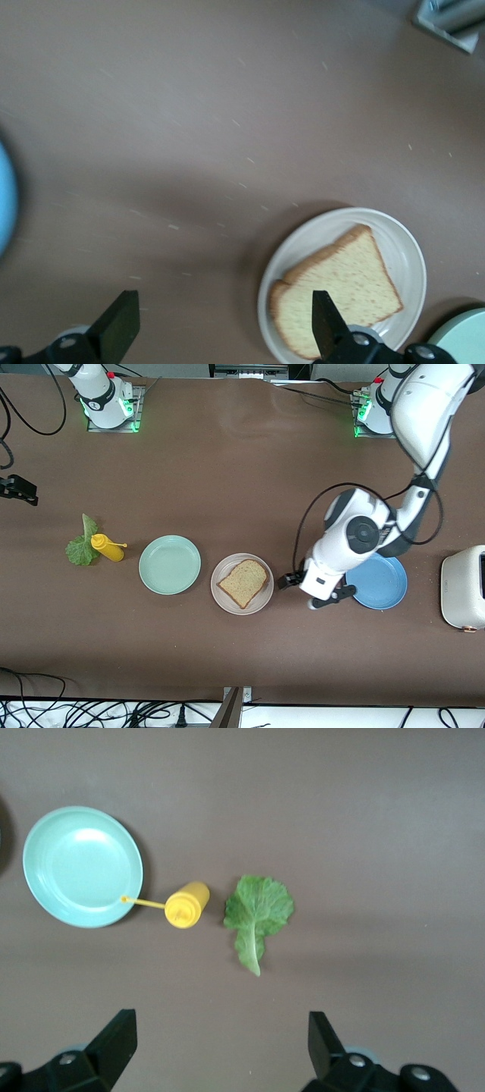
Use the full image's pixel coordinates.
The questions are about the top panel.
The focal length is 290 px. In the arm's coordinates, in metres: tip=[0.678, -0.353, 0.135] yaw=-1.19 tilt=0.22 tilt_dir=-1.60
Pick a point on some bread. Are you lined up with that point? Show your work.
Bread: pixel (341, 288)
Spot straight below the gripper: (206, 221)
Offset right in the image ~ 0.142 m
Offset up in the image ~ -0.079 m
Image right, in the arm's axes = (cos(yaw), sin(yaw)) = (cos(-1.19), sin(-1.19)) = (0.372, -0.928)
Image up, in the arm's axes = (-sin(yaw), cos(yaw)) = (0.928, 0.372)
Move = offset right * image right + offset up * image up = 0.142 * (0.372, -0.928) + (-0.079) * (0.928, 0.372) = (-0.020, -0.161) m
New position = tip + move = (0.678, -0.353) + (-0.020, -0.161) = (0.658, -0.514) m
Length of the move = sqrt((-0.020)**2 + (-0.161)**2) = 0.162 m
Lined up (within 0.02 m)? 0.162 >= 0.02, so no
